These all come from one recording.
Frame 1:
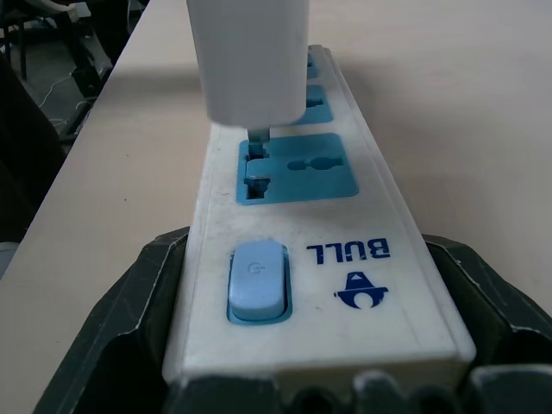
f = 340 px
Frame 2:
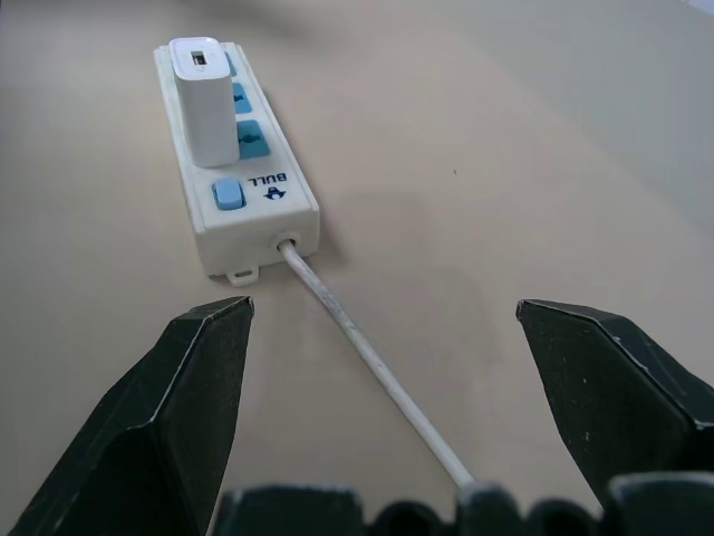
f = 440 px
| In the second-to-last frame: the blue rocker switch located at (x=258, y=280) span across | 1.1 cm |
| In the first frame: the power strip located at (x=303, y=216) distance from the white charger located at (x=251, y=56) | 3.6 cm |
